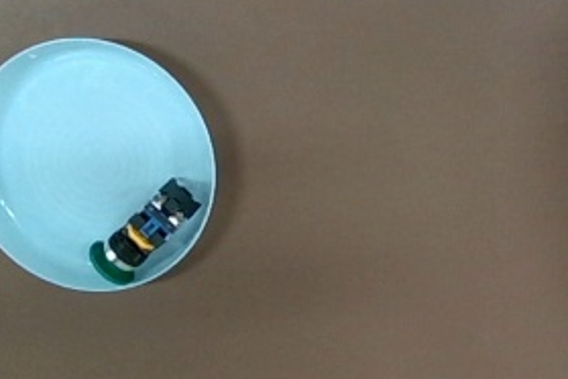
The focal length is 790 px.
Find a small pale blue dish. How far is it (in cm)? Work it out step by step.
Pixel: (78, 129)
Opposite edges: (88, 39), (88, 290)
Size in the image = 290 − 39 = 251 px
Actual size ≈ 18.3 cm
Depth = focal length × actual size / size in the image = 790 × 18.3 / 251 = 57.6 cm
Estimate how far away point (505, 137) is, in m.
0.560
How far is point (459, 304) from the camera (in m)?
0.584
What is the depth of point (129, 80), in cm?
56.1
